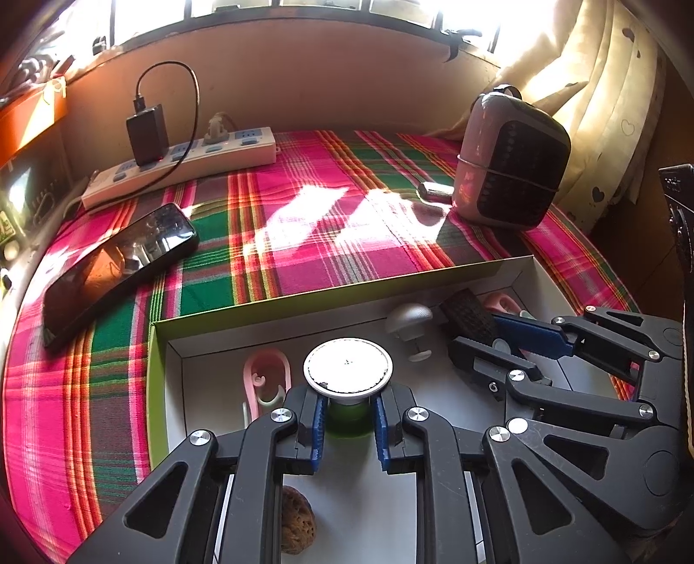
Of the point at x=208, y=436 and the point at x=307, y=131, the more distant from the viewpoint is the point at x=307, y=131.
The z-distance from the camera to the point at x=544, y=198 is 20 cm.
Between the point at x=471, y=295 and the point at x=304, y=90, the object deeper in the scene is the point at x=304, y=90.
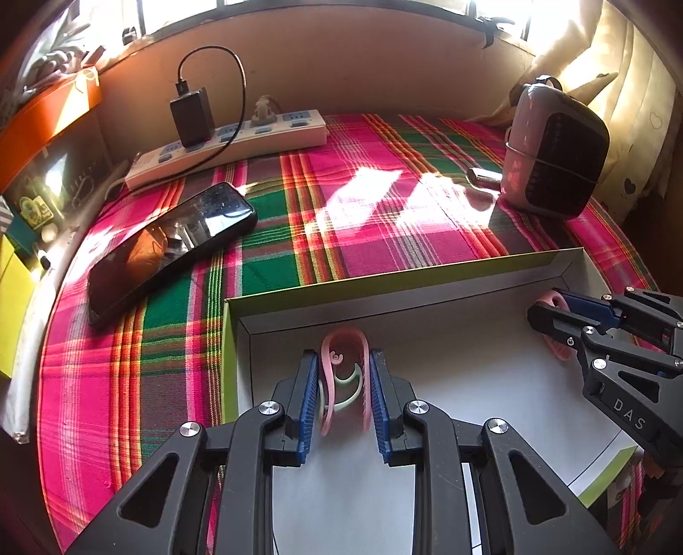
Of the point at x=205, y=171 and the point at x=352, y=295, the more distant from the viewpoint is the point at x=205, y=171.
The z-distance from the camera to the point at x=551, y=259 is 14 cm.
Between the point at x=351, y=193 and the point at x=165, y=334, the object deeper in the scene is the point at x=351, y=193.
